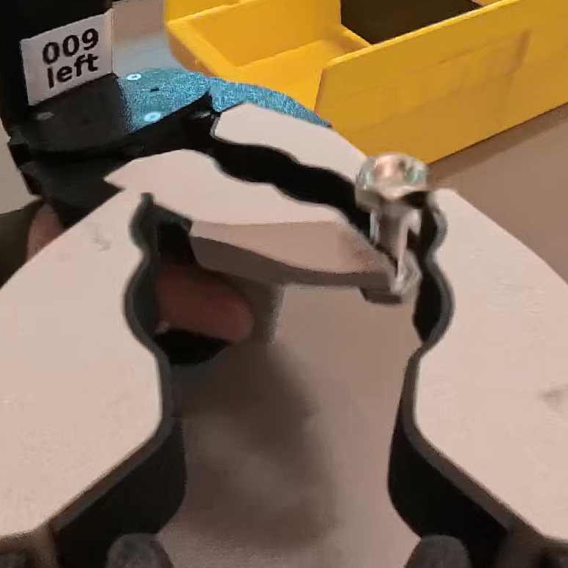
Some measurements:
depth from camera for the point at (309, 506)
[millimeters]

approx. 240 mm

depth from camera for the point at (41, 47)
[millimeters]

approx. 200 mm

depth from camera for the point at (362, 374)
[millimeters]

approx. 277 mm

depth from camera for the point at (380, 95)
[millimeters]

approx. 297 mm

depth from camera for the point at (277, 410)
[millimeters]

approx. 268 mm

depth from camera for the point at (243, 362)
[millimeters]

approx. 287 mm

